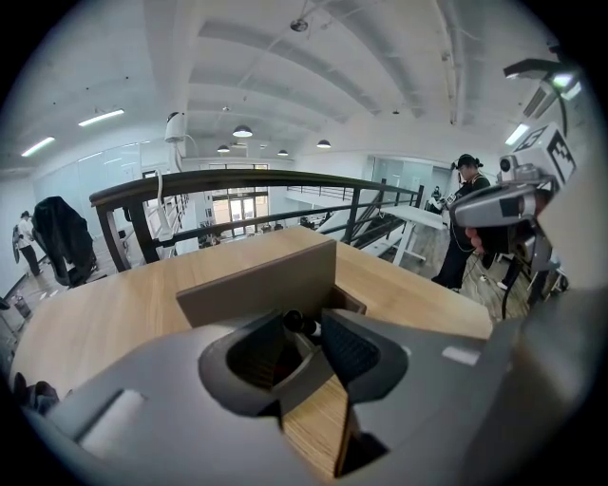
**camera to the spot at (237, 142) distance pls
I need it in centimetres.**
459.0

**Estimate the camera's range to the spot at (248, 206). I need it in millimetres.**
6492

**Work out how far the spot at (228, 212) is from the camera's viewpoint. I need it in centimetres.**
605.1

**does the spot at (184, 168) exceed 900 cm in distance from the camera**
no

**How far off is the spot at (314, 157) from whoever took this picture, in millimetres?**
5548

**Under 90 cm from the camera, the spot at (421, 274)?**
no

